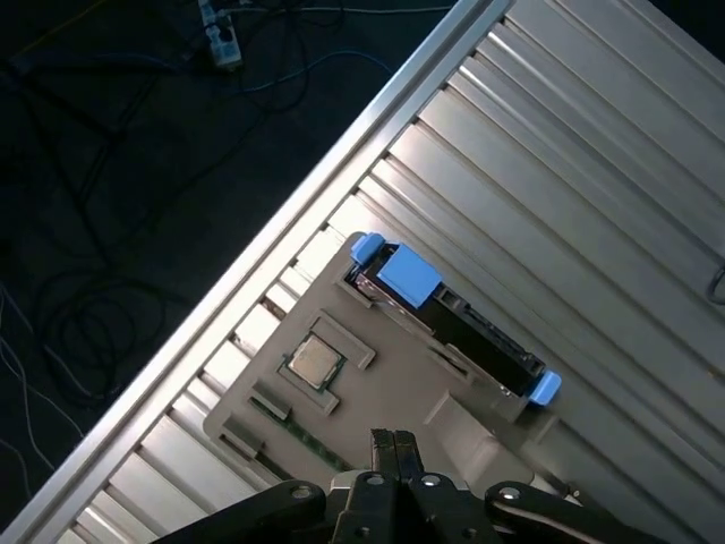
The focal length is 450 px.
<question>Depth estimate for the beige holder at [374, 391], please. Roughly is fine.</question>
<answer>about 0.36 m</answer>
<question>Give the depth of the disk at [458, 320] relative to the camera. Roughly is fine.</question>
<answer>about 0.22 m</answer>
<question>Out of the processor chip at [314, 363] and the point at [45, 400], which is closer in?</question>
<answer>the processor chip at [314, 363]</answer>
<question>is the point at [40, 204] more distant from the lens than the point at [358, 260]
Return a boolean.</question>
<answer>true</answer>
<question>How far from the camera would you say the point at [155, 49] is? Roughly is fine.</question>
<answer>about 1.18 m</answer>
